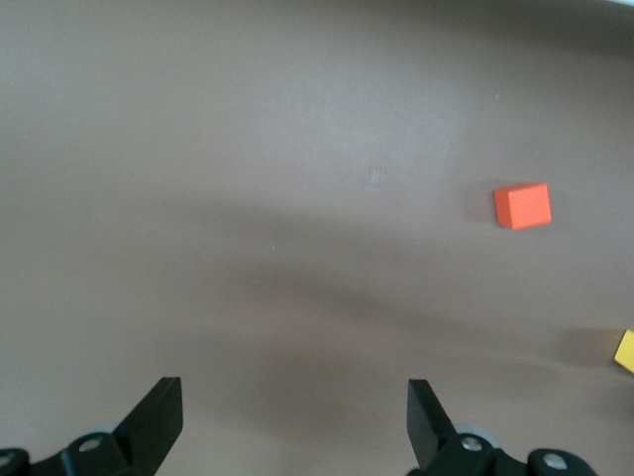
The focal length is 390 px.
Query: From the camera, how far is the spot at pixel (378, 313) in centimeters? A rough figure will do.
Result: 58 cm
Query: Give me the range from the camera to the spot at pixel (348, 51). Use centimeters. A rough figure will do.
Result: 51 cm
Query: Next: the spot at pixel (387, 70) or the spot at pixel (261, 381), which is closer to the camera?
Result: the spot at pixel (387, 70)
Query: Check whether the distance from the camera to the spot at pixel (197, 109) is below 20 cm. Answer yes or no.
Result: no
